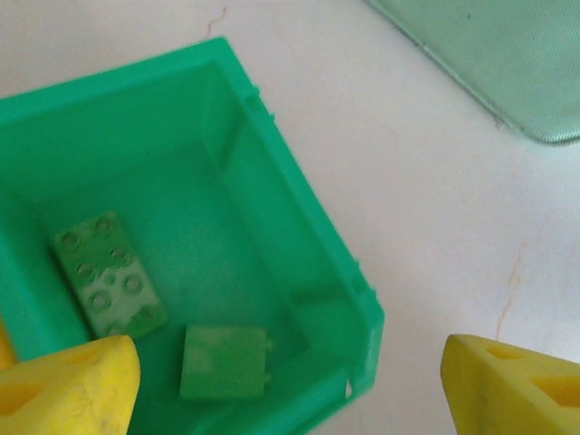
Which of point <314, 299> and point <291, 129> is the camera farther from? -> point <291, 129>
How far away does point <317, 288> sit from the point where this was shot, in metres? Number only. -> 0.186
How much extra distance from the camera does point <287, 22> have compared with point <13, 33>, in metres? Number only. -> 0.055
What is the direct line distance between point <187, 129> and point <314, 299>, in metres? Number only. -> 0.114
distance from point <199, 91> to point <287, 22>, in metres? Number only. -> 0.130
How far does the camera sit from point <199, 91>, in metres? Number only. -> 0.184
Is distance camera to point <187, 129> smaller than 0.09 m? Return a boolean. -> false
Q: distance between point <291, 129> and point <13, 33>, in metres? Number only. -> 0.174
